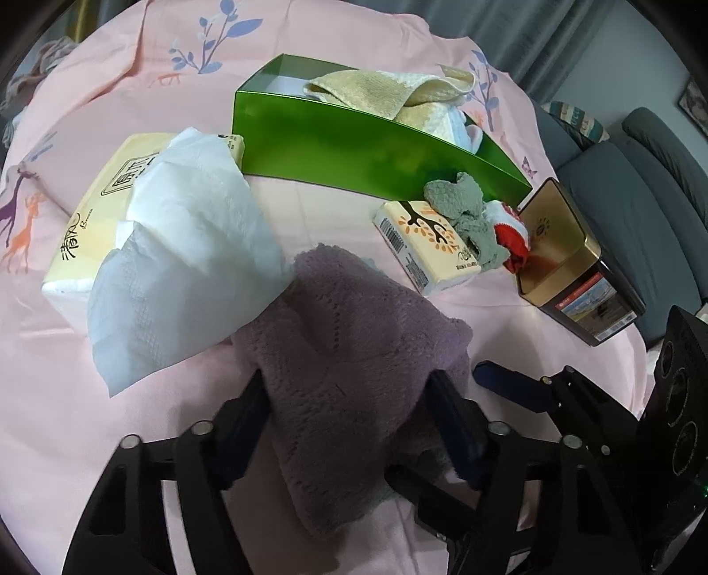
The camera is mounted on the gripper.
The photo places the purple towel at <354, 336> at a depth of 0.12 meters.
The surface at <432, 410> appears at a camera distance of 0.10 meters.
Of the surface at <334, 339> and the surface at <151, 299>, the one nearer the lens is the surface at <151, 299>.
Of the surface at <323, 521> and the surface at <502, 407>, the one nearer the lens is the surface at <323, 521>.
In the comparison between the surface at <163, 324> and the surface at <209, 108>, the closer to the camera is the surface at <163, 324>.
